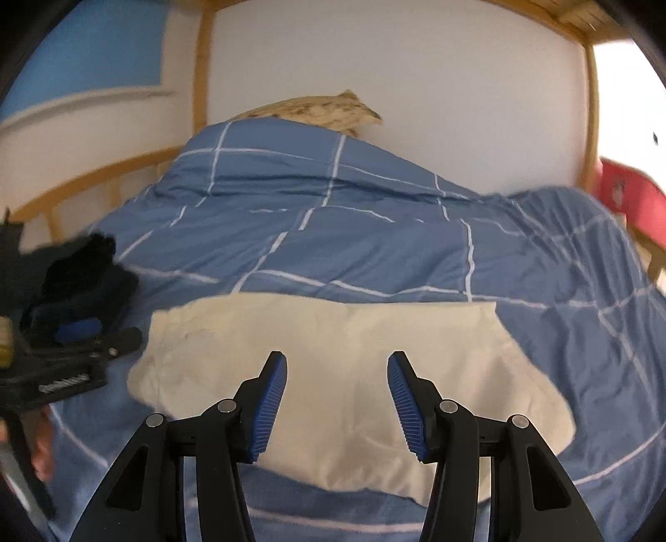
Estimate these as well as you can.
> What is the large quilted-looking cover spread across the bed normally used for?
It is normally used to keep a person warm while they sleep.
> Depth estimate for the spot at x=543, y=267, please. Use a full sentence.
From the viewpoint of this photo, the spot at x=543, y=267 is 39.5 cm away.
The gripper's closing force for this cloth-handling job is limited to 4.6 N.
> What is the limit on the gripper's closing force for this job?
The gripper's closing force is limited to 4.6 N.
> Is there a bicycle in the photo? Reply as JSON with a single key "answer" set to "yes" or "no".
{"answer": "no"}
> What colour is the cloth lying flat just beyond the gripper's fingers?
Cream or off-white
